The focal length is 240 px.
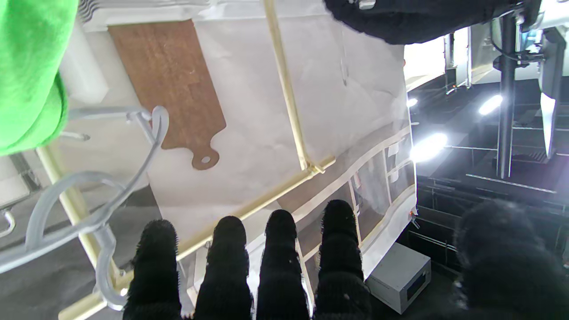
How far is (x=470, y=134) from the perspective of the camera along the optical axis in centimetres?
418.9

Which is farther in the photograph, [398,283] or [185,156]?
[398,283]

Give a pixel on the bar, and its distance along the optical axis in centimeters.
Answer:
(249, 209), 31.9 centimeters

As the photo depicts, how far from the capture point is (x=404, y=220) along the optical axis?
1.240 meters

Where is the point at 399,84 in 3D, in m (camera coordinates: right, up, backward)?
(0.530, 0.345, -1.053)

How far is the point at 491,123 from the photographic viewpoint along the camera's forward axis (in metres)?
4.150

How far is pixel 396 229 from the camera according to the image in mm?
1179

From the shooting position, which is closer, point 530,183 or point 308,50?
point 308,50

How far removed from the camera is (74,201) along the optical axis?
224mm

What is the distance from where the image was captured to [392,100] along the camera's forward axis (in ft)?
3.437

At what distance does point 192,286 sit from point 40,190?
0.339 meters

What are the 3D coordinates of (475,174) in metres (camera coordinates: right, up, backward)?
(2.949, -0.169, -3.579)

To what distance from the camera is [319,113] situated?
78.2 cm

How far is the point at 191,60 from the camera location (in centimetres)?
51.5

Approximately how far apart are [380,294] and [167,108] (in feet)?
9.161

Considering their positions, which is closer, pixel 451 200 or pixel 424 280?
pixel 424 280

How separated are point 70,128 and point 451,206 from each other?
157.96 inches

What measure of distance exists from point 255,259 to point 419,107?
4420mm
